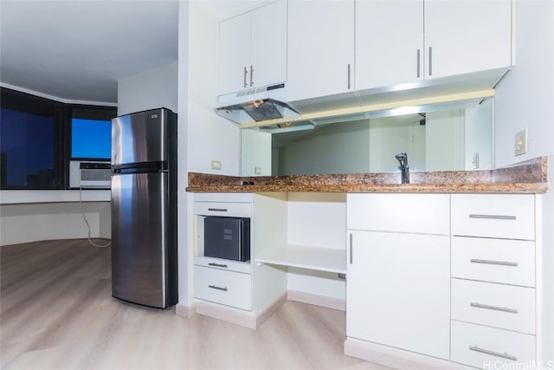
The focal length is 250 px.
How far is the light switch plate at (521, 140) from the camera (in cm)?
119.4
